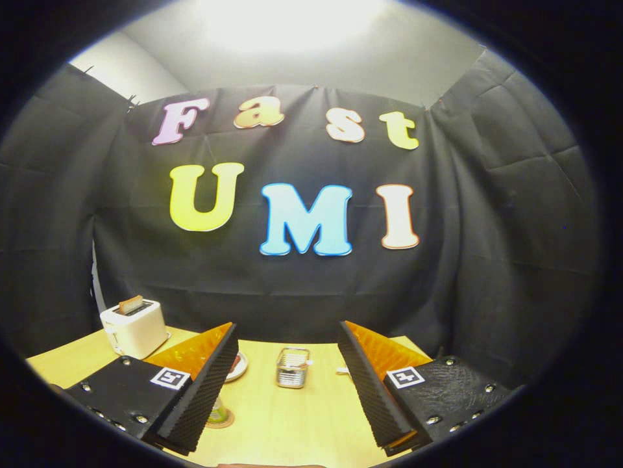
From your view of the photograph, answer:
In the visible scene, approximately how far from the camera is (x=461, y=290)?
27.05 inches

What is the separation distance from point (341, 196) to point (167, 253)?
0.735 meters

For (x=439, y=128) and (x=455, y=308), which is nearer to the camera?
(x=455, y=308)

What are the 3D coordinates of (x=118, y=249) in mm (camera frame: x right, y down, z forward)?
(-886, 70, 680)

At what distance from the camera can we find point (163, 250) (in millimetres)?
707

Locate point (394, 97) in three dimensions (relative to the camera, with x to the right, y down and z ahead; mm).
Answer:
(490, -867, 879)

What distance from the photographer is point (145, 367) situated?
0.052 m

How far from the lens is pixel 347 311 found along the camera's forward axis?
29.68 inches

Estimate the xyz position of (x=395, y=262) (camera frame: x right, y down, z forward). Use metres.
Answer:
(0.333, 0.126, 0.787)

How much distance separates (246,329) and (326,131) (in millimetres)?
979

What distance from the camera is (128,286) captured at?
670 millimetres

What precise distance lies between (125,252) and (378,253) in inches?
42.98

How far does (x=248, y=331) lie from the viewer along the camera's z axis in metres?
0.710

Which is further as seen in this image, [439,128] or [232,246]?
[439,128]

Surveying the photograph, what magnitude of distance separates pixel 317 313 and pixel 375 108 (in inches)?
43.72

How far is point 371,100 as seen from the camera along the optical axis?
86.1 centimetres

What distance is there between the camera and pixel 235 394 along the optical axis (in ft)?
1.078

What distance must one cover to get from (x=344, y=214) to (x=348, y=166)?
233 mm

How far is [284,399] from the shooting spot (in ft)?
1.081

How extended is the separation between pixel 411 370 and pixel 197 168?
3.065ft
